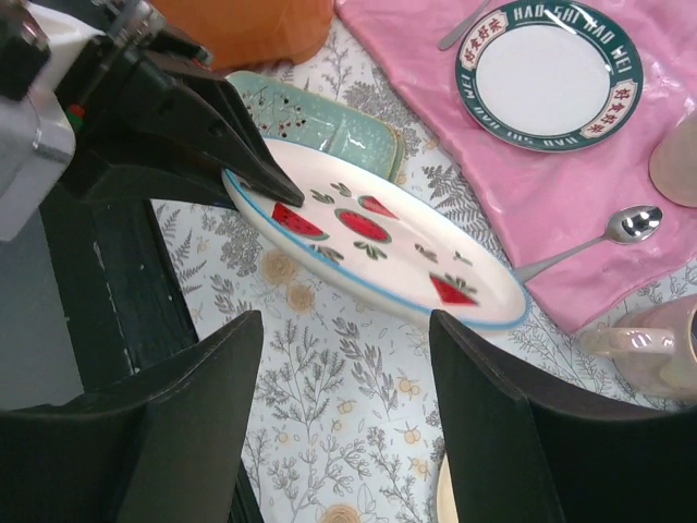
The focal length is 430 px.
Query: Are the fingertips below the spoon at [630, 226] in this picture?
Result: Yes.
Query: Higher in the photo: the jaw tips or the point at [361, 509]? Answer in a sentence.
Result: In the photo, the jaw tips appear higher than the point at [361, 509].
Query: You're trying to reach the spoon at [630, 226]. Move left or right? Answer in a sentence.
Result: To reach the spoon at [630, 226], the hand has to go right.
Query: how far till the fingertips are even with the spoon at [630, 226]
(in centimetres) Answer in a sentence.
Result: The fingertips would draw even with the spoon at [630, 226] after a forward move of 22.2 cm.
